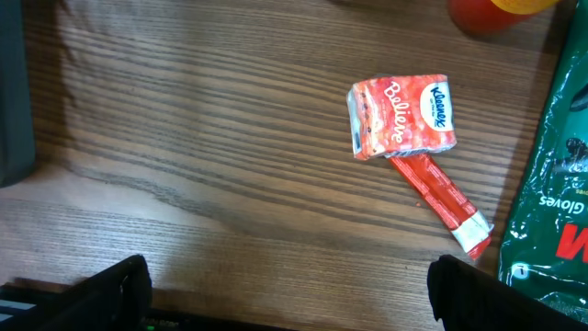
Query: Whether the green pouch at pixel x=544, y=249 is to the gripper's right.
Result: Yes.
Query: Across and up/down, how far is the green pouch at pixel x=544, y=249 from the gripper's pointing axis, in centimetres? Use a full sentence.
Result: The sideways and vertical offset from the gripper's axis to the green pouch at pixel x=544, y=249 is 20.8 cm right and 9.8 cm down.
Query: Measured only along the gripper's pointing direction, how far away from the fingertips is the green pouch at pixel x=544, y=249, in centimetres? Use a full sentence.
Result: Along where the gripper points, the separation between its tips and the green pouch at pixel x=544, y=249 is 12.0 cm.
